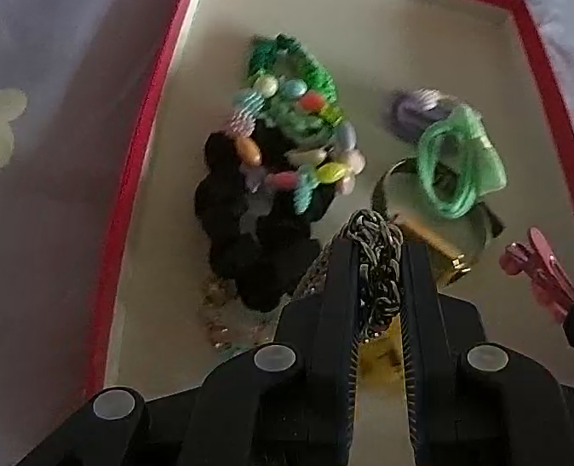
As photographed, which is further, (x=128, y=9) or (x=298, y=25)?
(x=298, y=25)

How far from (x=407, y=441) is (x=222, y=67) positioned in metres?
0.187

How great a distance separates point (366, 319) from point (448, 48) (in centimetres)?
23.1

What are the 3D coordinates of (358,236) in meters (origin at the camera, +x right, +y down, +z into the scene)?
(0.017, 0.001, 0.123)

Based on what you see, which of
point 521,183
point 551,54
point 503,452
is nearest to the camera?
point 503,452

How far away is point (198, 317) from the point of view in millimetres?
191

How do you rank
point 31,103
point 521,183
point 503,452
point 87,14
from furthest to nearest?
point 521,183, point 87,14, point 31,103, point 503,452

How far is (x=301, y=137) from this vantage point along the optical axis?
0.212 meters

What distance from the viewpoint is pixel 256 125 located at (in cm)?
21.3

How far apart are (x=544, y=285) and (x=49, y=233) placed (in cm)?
18.2

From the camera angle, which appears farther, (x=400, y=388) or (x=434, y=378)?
(x=400, y=388)

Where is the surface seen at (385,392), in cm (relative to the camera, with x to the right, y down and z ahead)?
(3.5, 6.2, 19.4)

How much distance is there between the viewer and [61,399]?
0.160m

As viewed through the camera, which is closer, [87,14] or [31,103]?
[31,103]

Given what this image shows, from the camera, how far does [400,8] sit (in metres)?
0.297

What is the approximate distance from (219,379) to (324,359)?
0.017m

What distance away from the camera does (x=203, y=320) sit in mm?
191

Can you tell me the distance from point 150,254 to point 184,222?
0.020 m

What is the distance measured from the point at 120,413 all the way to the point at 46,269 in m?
0.120

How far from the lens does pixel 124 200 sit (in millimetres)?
180

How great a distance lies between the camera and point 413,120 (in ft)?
0.825

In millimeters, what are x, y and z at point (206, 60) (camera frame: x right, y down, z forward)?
(-41, -83, 247)

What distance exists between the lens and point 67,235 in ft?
0.610
